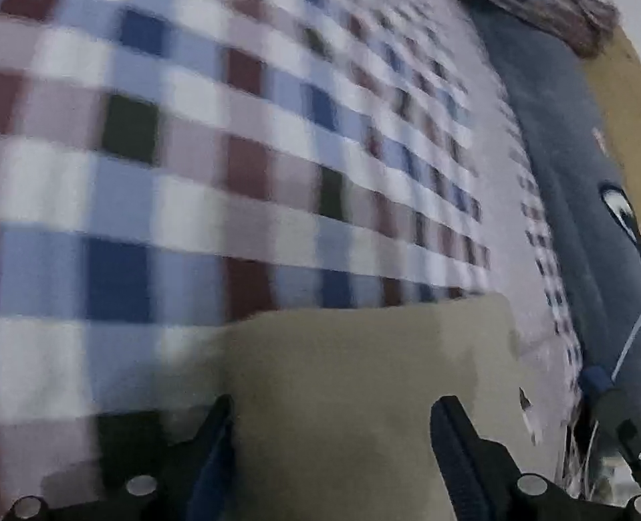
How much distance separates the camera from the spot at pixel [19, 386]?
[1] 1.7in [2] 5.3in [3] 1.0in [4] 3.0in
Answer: 4
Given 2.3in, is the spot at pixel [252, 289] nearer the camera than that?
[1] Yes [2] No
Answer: 2
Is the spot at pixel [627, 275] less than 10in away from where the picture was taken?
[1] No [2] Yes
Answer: 1
